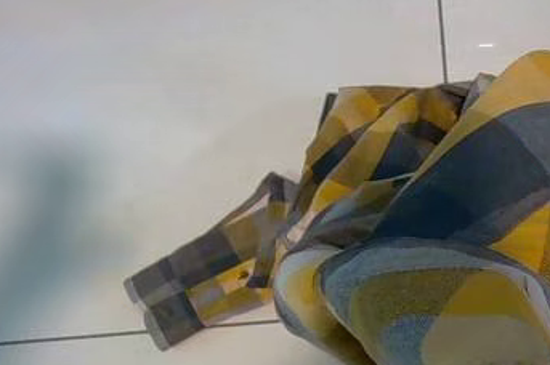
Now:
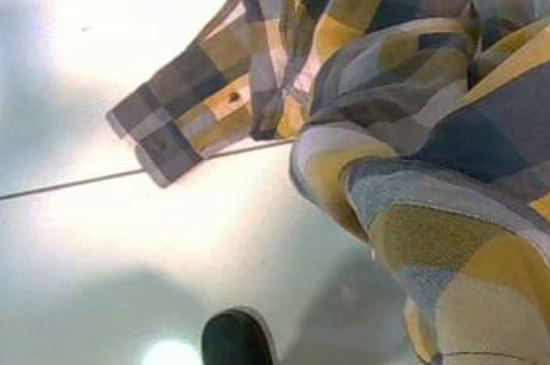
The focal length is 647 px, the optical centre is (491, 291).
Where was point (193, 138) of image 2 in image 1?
[200, 308]
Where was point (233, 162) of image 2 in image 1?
[235, 333]
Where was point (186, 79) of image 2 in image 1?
[204, 256]
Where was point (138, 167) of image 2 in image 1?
[143, 329]
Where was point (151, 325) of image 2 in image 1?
out of view
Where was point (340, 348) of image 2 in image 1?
out of view
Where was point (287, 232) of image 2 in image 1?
out of view
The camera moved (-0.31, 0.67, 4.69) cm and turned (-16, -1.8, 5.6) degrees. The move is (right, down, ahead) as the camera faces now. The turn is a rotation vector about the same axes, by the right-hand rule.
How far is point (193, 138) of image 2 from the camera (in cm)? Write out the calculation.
In image 1: (200, 308)
Lens distortion: small
Corrected for the turn = (200, 308) rotated by (16, 1.8, -5.6) degrees = (211, 153)
Parallax in x = 211 − 193 = 18 px
Pixels from centre = 211 − 491 = -280 px
Depth = (focal length × move right − pixels from centre × move ahead) ÷ parallax = (647 × (-0.31) − (-280) × 4.69) ÷ 18 = (-200.57 − (-1313.2)) ÷ 18 = 1112.63 ÷ 18 = 61.8 cm
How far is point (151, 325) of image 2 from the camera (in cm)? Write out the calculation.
In image 1: out of view, so can't triangulate
Depth by eye ≈ 66.9 cm
